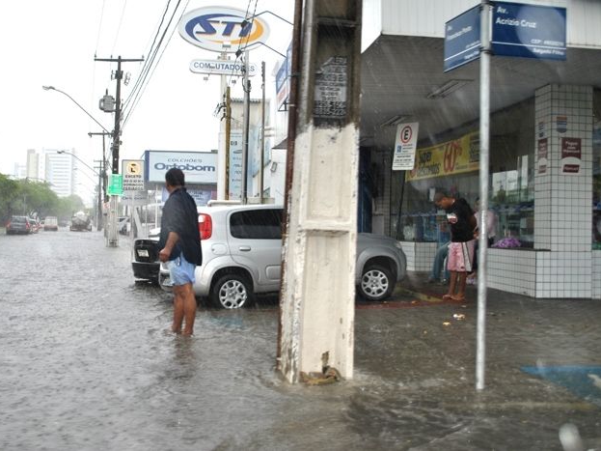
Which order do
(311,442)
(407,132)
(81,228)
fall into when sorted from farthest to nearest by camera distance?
(81,228) → (407,132) → (311,442)

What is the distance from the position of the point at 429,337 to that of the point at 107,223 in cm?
3031

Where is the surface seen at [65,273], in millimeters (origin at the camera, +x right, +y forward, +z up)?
(-5461, 15192, -1119)

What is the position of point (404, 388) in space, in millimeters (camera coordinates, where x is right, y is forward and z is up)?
(837, 5256, -1310)

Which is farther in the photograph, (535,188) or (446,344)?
(535,188)

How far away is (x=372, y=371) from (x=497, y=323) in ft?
9.87

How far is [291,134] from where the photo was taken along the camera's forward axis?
217 inches

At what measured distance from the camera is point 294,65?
18.2 ft

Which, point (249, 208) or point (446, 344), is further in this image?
point (249, 208)

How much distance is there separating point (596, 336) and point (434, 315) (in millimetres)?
2115

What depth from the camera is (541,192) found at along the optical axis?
33.6 feet

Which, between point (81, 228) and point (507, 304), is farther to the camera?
point (81, 228)

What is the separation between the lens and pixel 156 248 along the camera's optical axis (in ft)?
38.1

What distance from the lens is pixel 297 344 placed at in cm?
527

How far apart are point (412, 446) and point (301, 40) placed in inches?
133

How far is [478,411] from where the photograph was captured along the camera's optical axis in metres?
4.70

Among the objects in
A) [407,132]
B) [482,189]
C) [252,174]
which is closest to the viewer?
[482,189]

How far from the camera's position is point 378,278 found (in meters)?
10.2

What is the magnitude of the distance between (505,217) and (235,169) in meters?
20.7

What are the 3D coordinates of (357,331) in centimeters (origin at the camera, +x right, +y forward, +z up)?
(66, 757, -123)

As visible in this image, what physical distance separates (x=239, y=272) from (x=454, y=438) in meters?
5.58

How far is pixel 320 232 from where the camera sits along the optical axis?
17.4 ft

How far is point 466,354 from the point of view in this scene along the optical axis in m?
6.44
